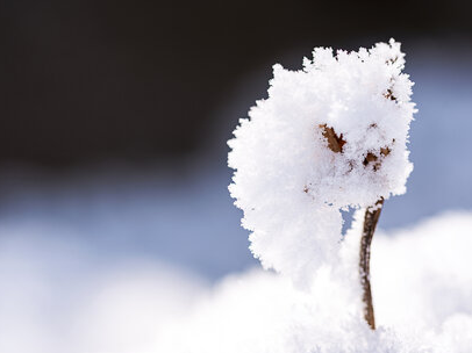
The depth of the snow clump seen at column 321, row 153 is 9.9 cm.
Measured from the camera, the brown stem seen at column 365, row 258 is 10.2 cm away.
The distance from the camera to pixel column 326, row 213 is 10.0 cm.
From where the picture was taken, pixel column 381, row 158 is about 9.7 cm away.
The camera sees pixel column 401, row 120 at a depth of 9.4 cm.
